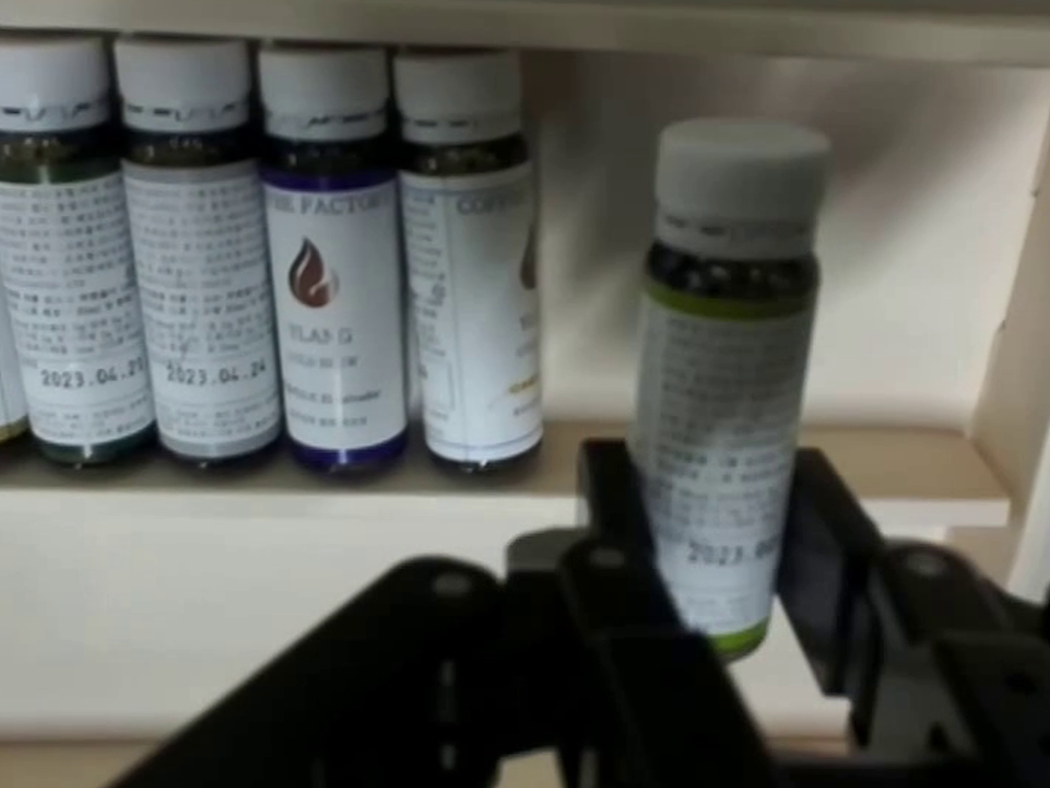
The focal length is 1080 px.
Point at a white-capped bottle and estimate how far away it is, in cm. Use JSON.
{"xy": [190, 159], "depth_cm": 18.2}
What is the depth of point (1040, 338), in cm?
20.8
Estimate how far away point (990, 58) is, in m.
0.176
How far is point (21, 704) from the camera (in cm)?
25.8
